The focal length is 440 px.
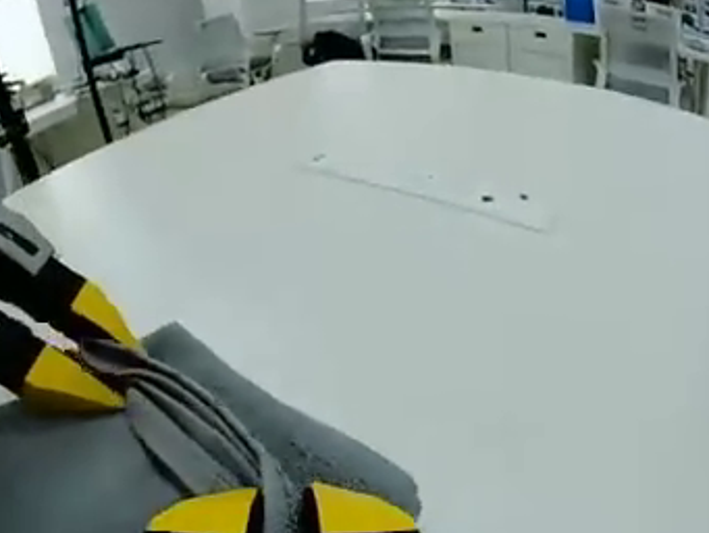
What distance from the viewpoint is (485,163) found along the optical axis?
430 millimetres

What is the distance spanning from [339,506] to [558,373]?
157 millimetres

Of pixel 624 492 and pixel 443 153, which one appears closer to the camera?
pixel 624 492

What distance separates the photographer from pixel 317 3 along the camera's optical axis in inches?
107.26

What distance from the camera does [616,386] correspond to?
7.66 inches

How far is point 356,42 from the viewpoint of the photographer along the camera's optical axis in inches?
95.59

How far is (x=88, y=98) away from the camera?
5.989 ft

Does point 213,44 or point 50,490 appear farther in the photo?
point 213,44

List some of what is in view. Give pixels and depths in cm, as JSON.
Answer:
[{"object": "table", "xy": [581, 327], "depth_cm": 23.1}, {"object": "grey towel", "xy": [30, 504], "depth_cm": 11.9}]

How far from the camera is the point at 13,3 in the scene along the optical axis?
2849mm

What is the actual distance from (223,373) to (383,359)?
83 millimetres

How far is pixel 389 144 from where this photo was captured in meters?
0.493

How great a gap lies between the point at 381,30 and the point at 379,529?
301.1 centimetres

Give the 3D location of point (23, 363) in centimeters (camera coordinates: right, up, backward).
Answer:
(-13.6, -4.0, -14.3)

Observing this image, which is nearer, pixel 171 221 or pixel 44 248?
pixel 44 248

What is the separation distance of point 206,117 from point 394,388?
68.1cm

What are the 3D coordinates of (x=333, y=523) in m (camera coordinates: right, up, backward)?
(-0.003, -0.058, -0.087)

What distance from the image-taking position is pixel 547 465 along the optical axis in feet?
0.544
